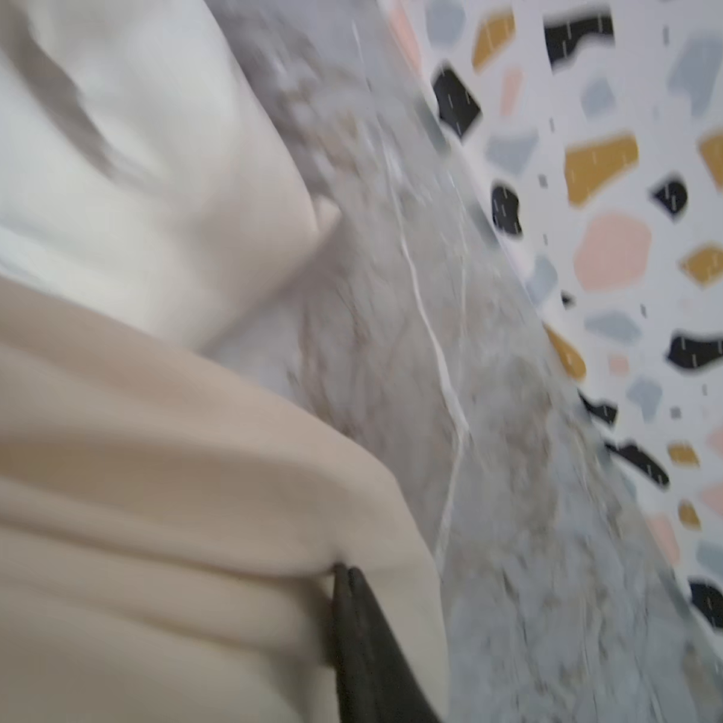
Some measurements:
Left/right offset of the cream cloth soil bag at pixel (85,118) with respect to the end effector?
=> 83 millimeters to the left
Which way, up or down in the wrist camera picture, should the jaws move so they point straight at the cream cloth soil bag at pixel (85,118)?
=> up
How far past the fingertips, in the pointing direction, is the cream cloth soil bag at pixel (85,118)?
=> about 107 millimeters
